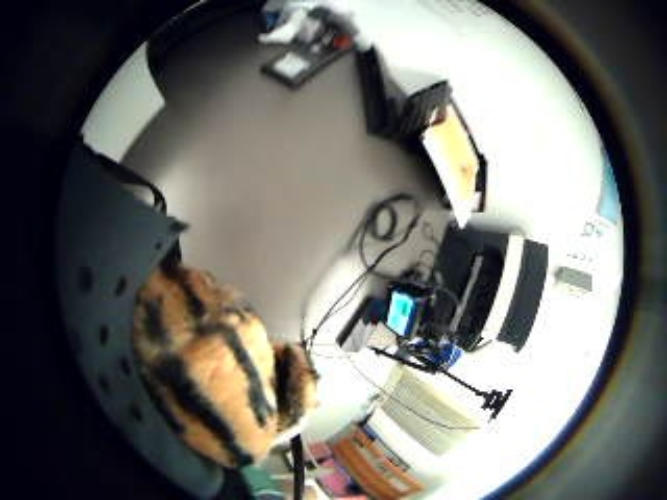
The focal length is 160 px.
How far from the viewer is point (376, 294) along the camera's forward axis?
377 millimetres

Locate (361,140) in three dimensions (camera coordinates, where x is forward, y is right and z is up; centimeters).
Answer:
(29.4, 4.8, 21.1)

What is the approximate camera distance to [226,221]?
206 millimetres

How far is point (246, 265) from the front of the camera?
23.0 cm

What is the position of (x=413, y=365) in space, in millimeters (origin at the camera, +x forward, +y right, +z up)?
(559, 349, -581)

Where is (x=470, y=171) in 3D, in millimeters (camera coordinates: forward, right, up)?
(376, 415, 219)

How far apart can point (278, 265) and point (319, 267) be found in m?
0.078

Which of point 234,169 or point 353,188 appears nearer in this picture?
point 234,169

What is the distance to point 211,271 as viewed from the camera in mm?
203

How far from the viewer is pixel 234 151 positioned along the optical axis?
0.193 m

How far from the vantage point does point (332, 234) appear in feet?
0.969

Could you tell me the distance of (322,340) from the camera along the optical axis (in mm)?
323

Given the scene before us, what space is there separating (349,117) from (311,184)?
0.171 metres

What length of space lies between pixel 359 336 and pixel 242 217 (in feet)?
1.207

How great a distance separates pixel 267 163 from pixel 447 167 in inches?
14.75

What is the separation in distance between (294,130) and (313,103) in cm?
7.6

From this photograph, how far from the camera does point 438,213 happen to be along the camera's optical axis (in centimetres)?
46.9

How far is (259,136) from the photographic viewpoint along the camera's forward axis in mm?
207

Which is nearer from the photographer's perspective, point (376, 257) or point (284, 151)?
point (284, 151)

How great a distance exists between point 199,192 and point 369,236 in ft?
1.080

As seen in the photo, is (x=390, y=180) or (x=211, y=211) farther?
(x=390, y=180)
